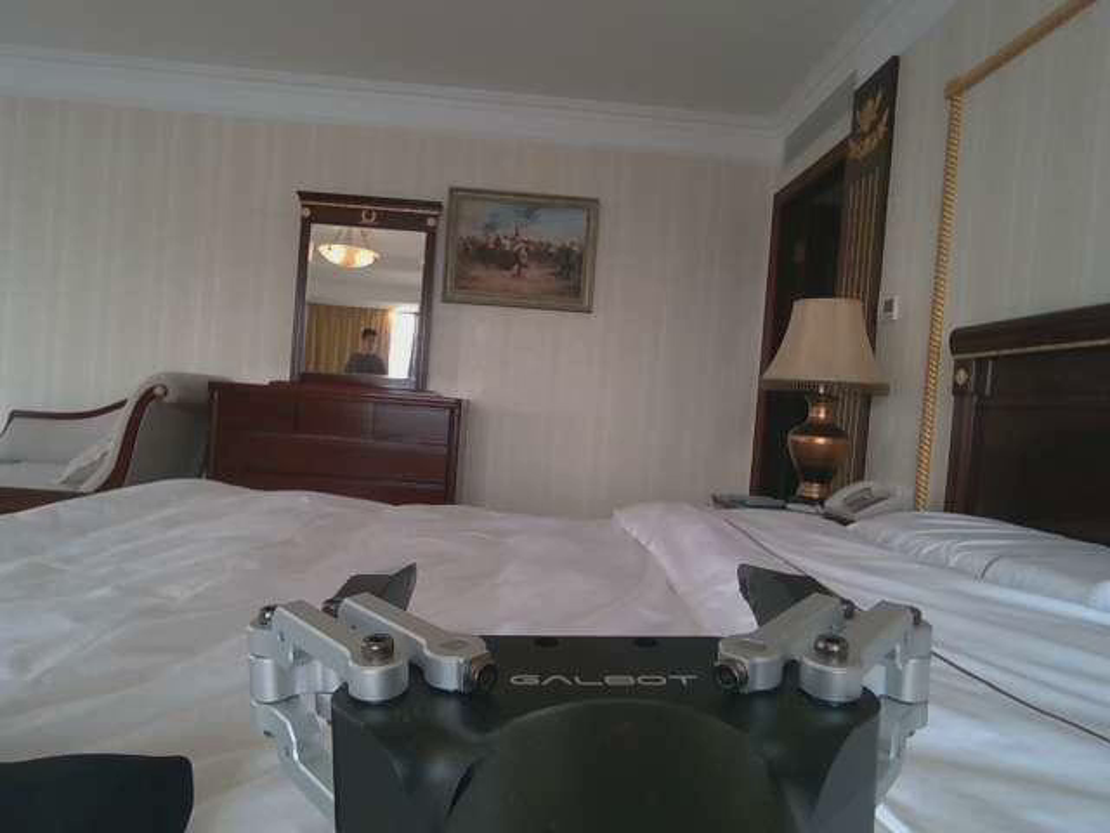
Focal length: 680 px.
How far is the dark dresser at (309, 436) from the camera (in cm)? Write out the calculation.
Real size ≈ 112.6 cm
Opposite edges: (211, 426), (456, 452)
Size in pixels = √((456 - 211)² + (452 - 426)²) = 246 px
Depth = focal length × real size / size in pixels = 680 × 112.6 / 246 = 311.3 cm
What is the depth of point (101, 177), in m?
3.493
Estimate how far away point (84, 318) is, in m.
3.511
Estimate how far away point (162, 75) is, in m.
3.484
